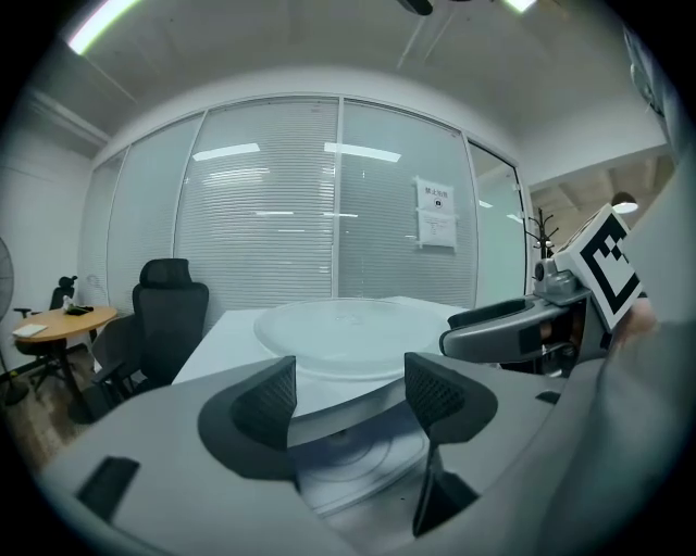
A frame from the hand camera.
Operator: Verify: the paper notice at (437, 218) has smaller depth from the camera than the spot at (496, 312). (Y/N)
Robot: N.
Operator: I want to know how far the spot at (351, 351) is from the camera. Roughly is fine. Answer in a sentence.
Robot: The distance from the camera to the spot at (351, 351) is 15 cm.
Operator: Between the paper notice at (437, 218) and the spot at (347, 388), what's the distance? Roughly is fine. Reply in plain English.
Robot: Straight-line distance, the paper notice at (437, 218) to the spot at (347, 388): 115 cm.
Operator: What's the distance between the spot at (351, 351) and the spot at (435, 235)? Roughly is fine. Answer in a sentence.
Robot: The actual distance between the spot at (351, 351) and the spot at (435, 235) is close to 106 cm.
Operator: Where along the depth axis is the spot at (435, 235), counting from the camera? Roughly is fine. Tell me briefly.
Robot: The scene depth at the spot at (435, 235) is 98 cm.
Operator: Between the spot at (422, 341) and the spot at (347, 388), which is at greater depth? Answer in a sentence.
Robot: From the camera's viewpoint, the farther of the spot at (422, 341) and the spot at (347, 388) is the spot at (422, 341).
Operator: I'd like the distance from the camera to the spot at (345, 186). Roughly is fine. Answer in a sentence.
Robot: Looking through the camera, the spot at (345, 186) is about 88 cm away.
